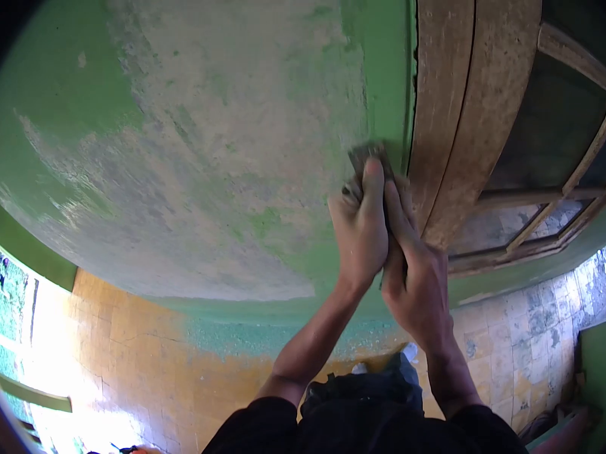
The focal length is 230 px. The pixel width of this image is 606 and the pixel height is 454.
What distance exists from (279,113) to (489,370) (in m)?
1.868

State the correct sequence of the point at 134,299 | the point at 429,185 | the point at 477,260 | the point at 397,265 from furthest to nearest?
the point at 134,299 > the point at 477,260 > the point at 429,185 > the point at 397,265

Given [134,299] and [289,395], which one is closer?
[289,395]

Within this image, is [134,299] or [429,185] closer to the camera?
[429,185]

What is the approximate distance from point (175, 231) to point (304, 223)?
231mm

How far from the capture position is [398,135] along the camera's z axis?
0.198 m

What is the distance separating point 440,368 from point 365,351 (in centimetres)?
123.1

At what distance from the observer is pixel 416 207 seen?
29.9 centimetres

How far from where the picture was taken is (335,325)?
26.9 cm

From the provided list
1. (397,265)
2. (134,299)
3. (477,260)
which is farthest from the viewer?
(134,299)

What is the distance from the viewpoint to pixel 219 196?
28.8 cm

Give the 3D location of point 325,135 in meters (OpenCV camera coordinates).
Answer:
(0.020, -0.086, 0.207)

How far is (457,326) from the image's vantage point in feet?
3.844

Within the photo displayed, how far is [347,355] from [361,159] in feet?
4.634

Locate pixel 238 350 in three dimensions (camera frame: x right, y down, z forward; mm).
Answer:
(-466, 856, 1413)

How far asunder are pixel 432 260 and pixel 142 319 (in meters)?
2.346

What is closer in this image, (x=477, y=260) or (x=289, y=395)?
(x=289, y=395)

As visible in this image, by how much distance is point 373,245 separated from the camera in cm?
20.7

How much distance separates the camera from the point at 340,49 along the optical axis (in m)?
0.132

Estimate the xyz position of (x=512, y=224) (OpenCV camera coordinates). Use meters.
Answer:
(1.767, -0.022, 1.371)

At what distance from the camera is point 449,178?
0.245 meters

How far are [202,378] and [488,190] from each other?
1.857 metres

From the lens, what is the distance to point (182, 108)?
0.172 meters
